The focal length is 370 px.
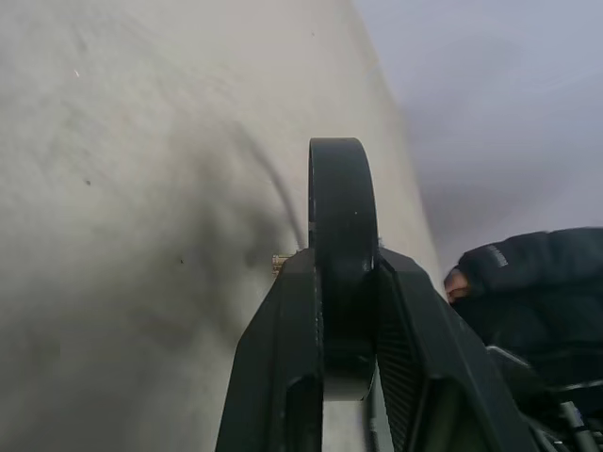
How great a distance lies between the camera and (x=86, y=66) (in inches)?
3.94

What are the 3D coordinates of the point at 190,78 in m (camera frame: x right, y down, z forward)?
(-0.044, -0.059, 0.143)

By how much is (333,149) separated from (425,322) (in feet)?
0.182

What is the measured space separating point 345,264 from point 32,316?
0.064 m

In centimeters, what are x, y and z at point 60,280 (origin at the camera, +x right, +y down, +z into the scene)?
(-5.2, 1.1, 7.8)

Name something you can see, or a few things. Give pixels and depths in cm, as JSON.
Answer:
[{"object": "rotor", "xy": [341, 245], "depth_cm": 8.3}]

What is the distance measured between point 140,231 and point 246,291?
1.80 inches

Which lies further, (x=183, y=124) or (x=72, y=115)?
(x=183, y=124)

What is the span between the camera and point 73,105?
0.305 ft

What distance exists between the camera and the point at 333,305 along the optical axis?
0.081m

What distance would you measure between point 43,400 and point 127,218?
0.150 ft

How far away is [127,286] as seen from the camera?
0.091 m

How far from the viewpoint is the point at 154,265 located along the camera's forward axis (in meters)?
0.100

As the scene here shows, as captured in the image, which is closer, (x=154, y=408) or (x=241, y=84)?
(x=154, y=408)

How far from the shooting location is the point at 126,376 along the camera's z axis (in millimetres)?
83

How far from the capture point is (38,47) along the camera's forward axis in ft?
0.291

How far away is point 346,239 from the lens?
0.273 feet

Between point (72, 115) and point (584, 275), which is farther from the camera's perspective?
point (584, 275)
